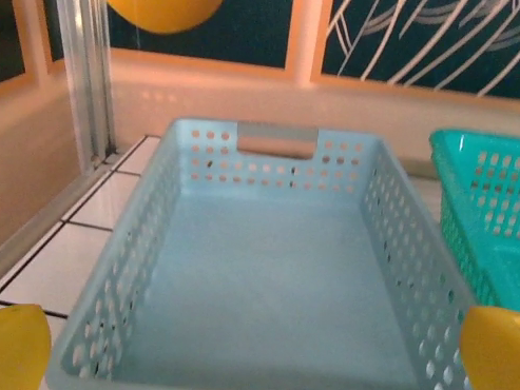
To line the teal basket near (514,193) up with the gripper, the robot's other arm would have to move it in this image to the left.
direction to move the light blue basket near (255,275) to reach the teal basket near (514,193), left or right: right
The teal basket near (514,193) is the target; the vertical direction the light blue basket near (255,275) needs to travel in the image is up.
